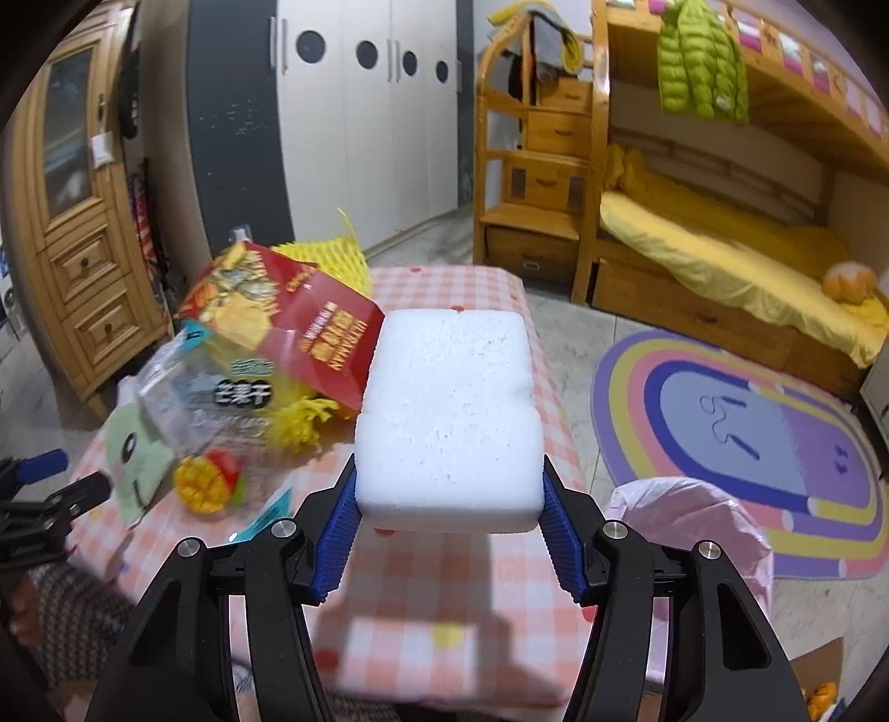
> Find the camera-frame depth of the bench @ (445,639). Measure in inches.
4.9 in
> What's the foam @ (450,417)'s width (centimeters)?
6.3 cm
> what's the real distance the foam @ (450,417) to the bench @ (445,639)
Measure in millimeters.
107 mm
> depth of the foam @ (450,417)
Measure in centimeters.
11.4 cm
